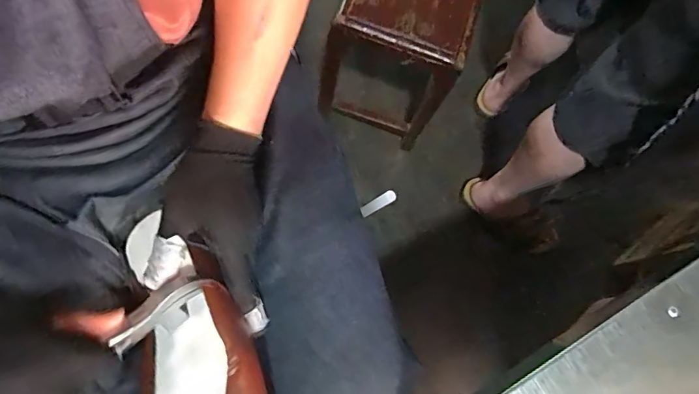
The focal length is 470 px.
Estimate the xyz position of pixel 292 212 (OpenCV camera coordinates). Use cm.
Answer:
(-4.9, 1.4, 40.3)

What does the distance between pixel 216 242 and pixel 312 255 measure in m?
0.077

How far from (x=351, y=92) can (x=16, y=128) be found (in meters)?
0.844

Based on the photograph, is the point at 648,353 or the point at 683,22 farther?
the point at 683,22

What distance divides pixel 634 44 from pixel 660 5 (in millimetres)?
67

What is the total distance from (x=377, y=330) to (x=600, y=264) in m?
0.699

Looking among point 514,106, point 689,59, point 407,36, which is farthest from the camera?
point 514,106

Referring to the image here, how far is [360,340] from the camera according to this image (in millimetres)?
367

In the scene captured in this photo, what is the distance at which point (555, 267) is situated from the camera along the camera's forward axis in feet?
3.199

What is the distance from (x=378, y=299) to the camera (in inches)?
15.67

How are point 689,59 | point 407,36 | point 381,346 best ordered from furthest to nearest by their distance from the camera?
point 407,36 > point 689,59 > point 381,346

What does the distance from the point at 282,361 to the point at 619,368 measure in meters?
0.272

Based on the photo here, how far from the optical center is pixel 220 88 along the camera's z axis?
379 mm

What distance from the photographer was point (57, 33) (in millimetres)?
238

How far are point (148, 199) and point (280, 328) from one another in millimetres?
165

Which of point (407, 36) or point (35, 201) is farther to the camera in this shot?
point (407, 36)

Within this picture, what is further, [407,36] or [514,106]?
[514,106]

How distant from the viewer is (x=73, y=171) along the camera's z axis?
384 millimetres

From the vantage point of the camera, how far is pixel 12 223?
0.376m

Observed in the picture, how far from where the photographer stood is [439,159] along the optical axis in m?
1.212

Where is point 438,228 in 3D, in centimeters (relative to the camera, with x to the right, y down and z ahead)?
(21.9, 7.8, 115.4)

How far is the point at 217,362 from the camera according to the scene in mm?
358

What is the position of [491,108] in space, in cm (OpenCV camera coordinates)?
(35.7, -22.1, 117.3)
